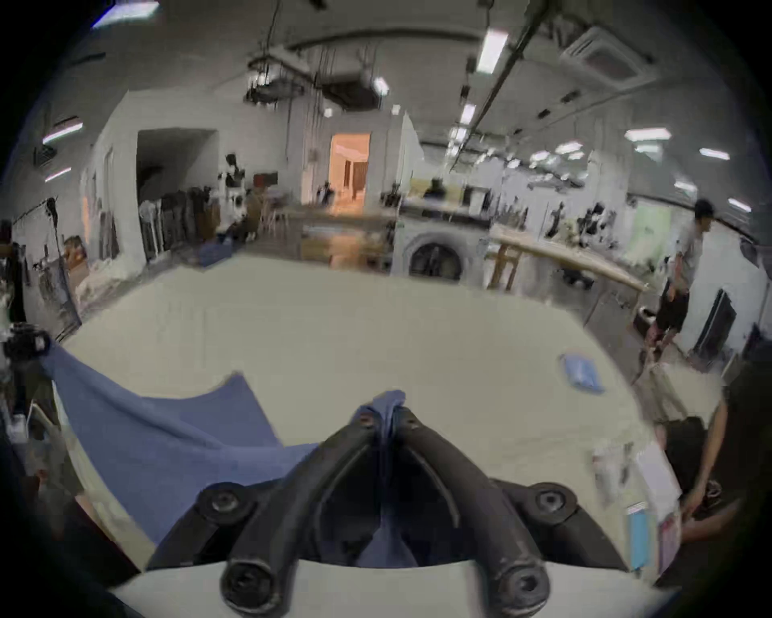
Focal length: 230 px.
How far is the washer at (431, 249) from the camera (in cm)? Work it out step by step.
Real size ≈ 58.3 cm
Edge pixels: (393, 244), (484, 257)
Apparent size = √((484 - 393)² + (257 - 244)²) = 92 px
Distance from the camera = focal length · real size / apparent size = 230 · 58.3 / 92 = 145.8 cm
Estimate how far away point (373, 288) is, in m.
0.847
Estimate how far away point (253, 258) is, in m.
1.023
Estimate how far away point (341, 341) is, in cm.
55.5
